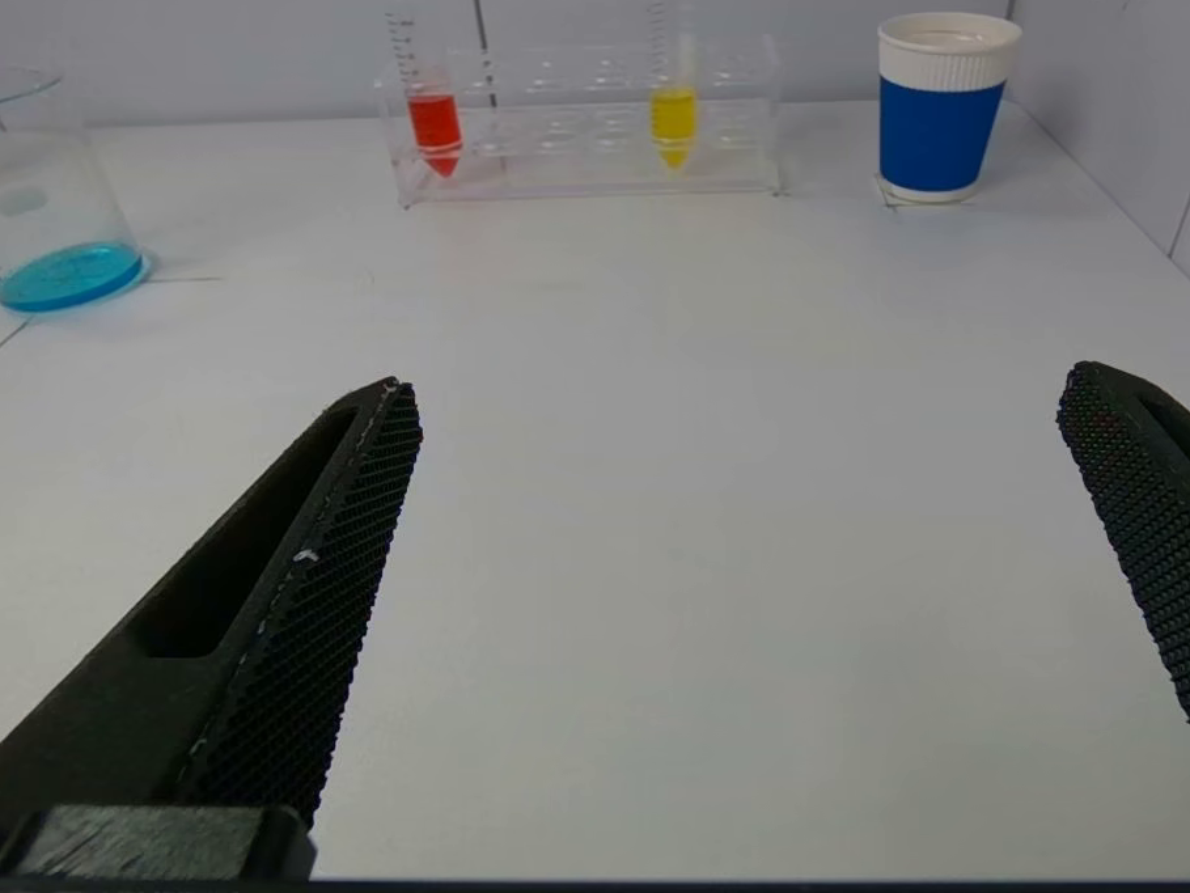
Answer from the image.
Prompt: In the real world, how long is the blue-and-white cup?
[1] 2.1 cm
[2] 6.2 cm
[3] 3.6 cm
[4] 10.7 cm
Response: 4

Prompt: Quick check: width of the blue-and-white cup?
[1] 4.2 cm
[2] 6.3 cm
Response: 2

